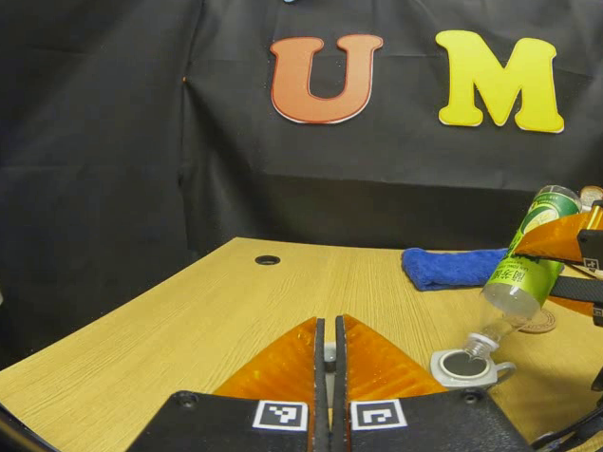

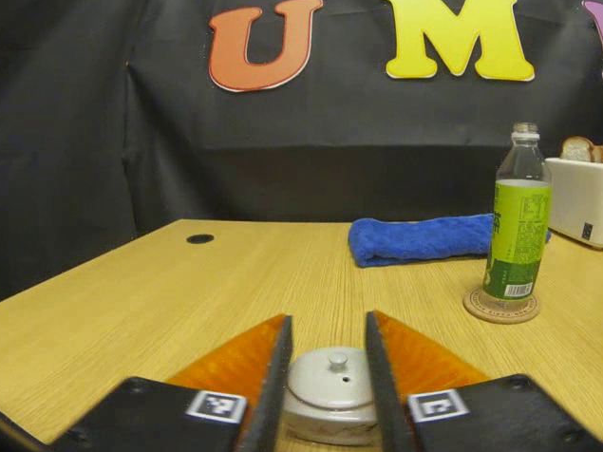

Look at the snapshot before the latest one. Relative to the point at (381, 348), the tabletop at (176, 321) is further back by 25.1 centimeters.
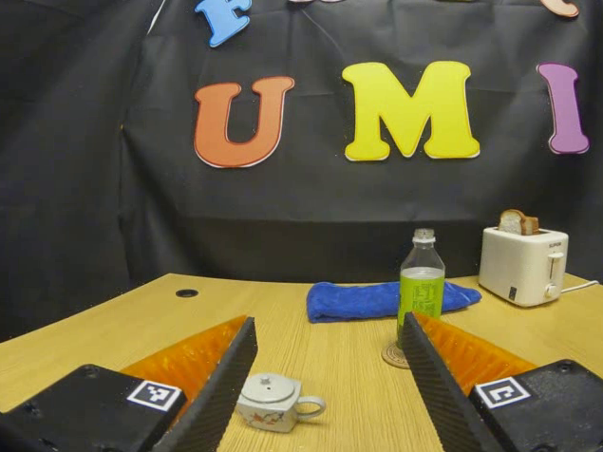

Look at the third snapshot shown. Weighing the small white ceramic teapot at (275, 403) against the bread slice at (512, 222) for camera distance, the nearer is the small white ceramic teapot.
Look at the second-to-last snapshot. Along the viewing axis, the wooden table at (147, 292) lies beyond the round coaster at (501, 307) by 9.4 centimeters.
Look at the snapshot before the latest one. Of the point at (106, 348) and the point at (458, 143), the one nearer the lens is the point at (106, 348).
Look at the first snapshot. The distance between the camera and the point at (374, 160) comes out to 68.6 centimeters.
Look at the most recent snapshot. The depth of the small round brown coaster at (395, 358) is 37.1 centimeters.
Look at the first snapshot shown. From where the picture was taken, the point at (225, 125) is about 78.0 centimeters away.
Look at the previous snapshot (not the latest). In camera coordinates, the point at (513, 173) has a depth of 21.6 centimeters.
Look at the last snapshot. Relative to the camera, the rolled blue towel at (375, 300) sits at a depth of 55.8 centimeters.
